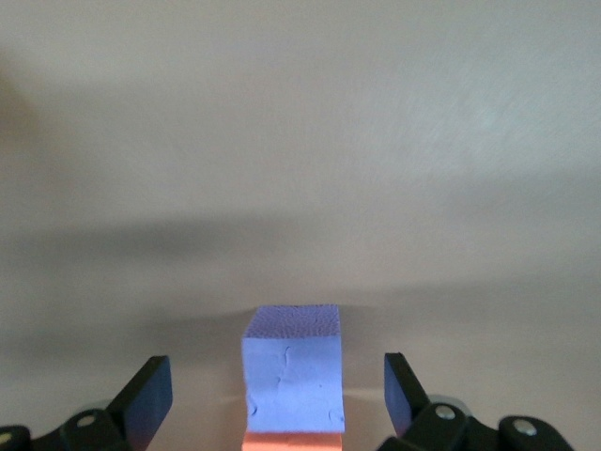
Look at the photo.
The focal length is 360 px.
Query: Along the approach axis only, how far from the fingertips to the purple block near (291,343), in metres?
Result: 0.050
